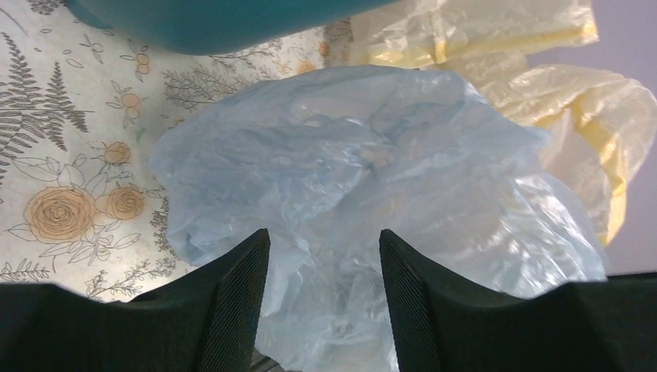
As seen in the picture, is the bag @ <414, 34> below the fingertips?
no
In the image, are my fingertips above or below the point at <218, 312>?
above
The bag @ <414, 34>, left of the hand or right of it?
right
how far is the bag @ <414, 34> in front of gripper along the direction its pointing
12.7 in
